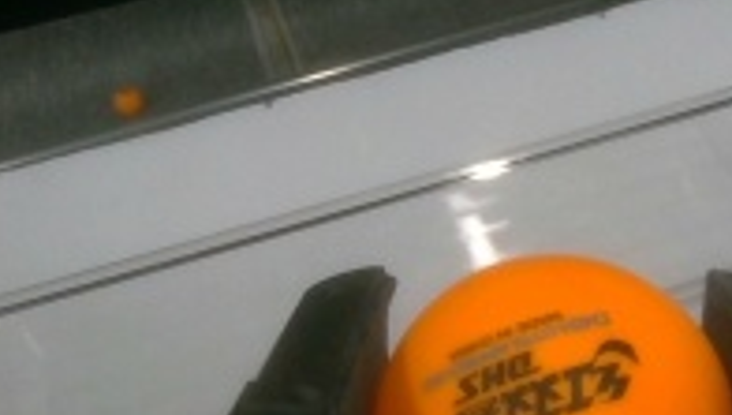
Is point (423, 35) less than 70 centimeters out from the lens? No
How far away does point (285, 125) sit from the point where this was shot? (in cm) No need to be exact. Approx. 28 centimeters
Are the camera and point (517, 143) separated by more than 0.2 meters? Yes
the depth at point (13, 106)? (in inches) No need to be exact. Approx. 50 inches
